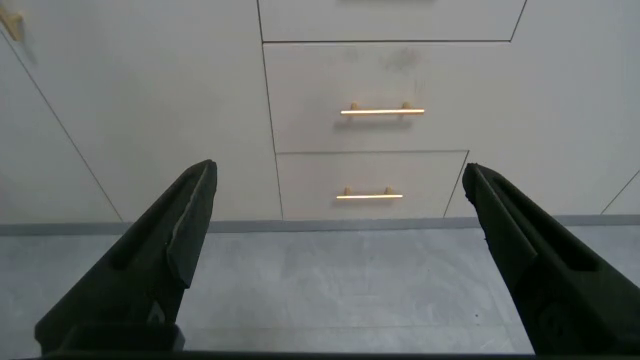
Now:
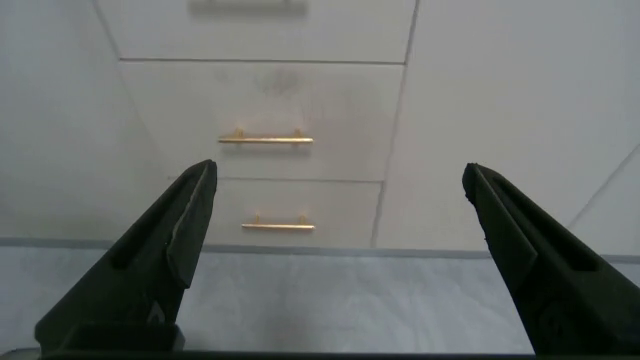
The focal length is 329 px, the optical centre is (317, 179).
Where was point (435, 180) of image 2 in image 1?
[513, 146]
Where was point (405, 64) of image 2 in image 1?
[510, 41]
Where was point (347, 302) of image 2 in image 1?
[429, 264]
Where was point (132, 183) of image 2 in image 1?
[240, 161]
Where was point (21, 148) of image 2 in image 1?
[146, 131]
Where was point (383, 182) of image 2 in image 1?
[469, 151]
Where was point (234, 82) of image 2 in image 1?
[363, 60]
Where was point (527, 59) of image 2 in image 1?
[612, 32]
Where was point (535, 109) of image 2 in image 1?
[610, 76]
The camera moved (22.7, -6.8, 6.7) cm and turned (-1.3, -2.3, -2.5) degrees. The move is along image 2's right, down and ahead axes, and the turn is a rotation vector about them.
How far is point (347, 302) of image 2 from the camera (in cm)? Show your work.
Same point in image 1: (429, 264)
Lens distortion: small
With the camera's turn undone = (429, 264) rotated by (1.3, 2.3, 2.5) degrees = (440, 262)
Shift in x = 440 - 347 = 93 px
Pixels from centre = 440 - 317 = 123 px
Depth = (focal length · move right - pixels from centre · move ahead) / shift = (329 · 22.7 - 123 · 6.7) / 93 = (7468.3 - 824.1) / 93 = 6644.2 / 93 = 71.4 cm
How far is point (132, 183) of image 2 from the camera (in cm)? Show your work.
Same point in image 1: (240, 161)
Lens distortion: small
With the camera's turn undone = (240, 161) rotated by (1.3, 2.3, 2.5) degrees = (255, 151)
Shift in x = 255 - 132 = 123 px
Pixels from centre = 255 - 317 = -62 px
Depth = (focal length · move right - pixels from centre · move ahead) / shift = (329 · 22.7 - (-62) · 6.7) / 123 = (7468.3 - (-415.4)) / 123 = 7883.7 / 123 = 64.1 cm
